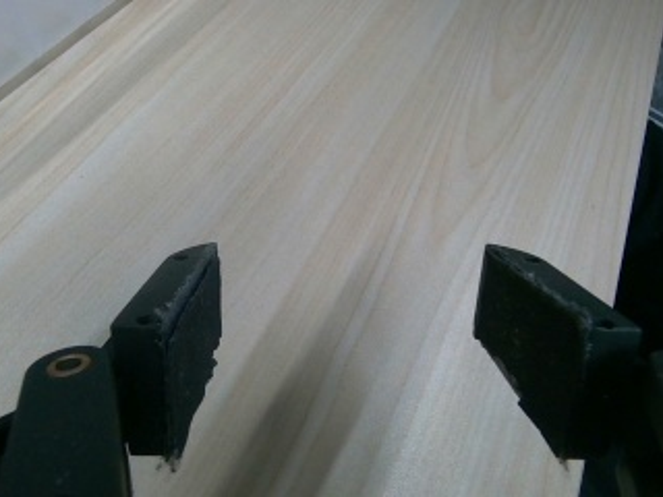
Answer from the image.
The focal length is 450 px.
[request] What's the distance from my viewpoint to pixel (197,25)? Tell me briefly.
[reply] It's roughly 18cm from the lens.
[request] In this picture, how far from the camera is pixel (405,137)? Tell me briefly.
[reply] 18cm, roughly.
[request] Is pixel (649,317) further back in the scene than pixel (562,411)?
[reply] yes
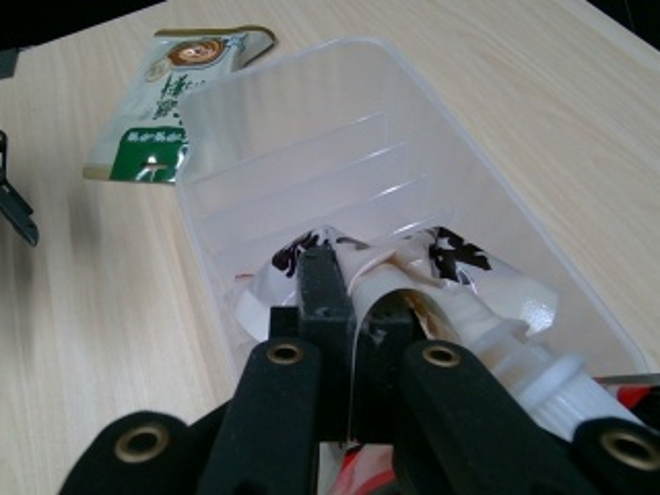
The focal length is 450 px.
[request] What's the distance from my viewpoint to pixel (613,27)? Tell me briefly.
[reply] It's roughly 40cm from the lens.
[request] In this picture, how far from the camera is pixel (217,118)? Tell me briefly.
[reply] 27cm, roughly.
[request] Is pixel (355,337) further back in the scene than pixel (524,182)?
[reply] no
